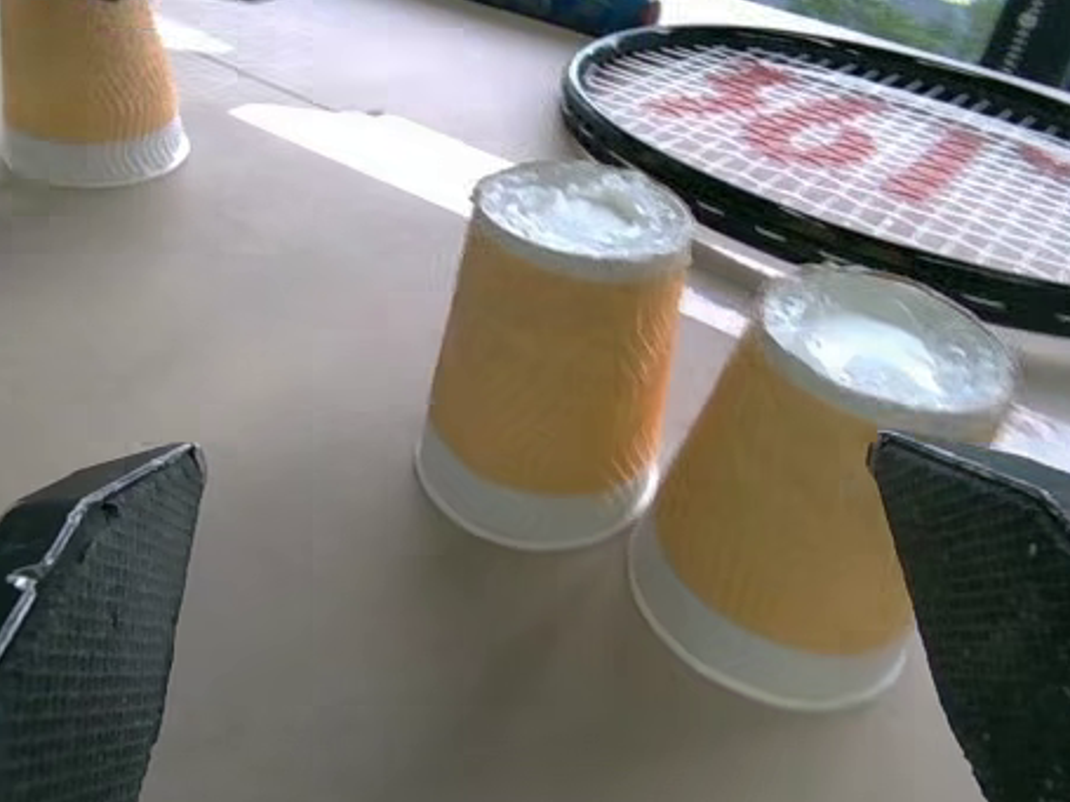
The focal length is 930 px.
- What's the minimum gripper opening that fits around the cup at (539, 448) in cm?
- 5.6 cm
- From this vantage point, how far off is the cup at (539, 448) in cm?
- 23.1 cm
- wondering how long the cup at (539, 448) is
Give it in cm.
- 10.1 cm
